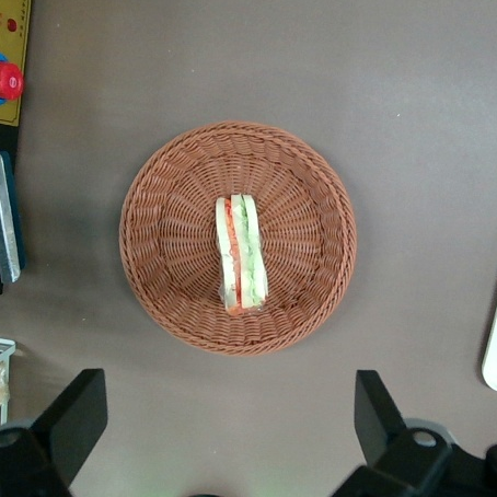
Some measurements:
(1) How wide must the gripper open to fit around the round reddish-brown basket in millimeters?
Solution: 294 mm.
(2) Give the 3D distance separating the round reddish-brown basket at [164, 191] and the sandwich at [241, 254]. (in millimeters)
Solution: 146 mm.
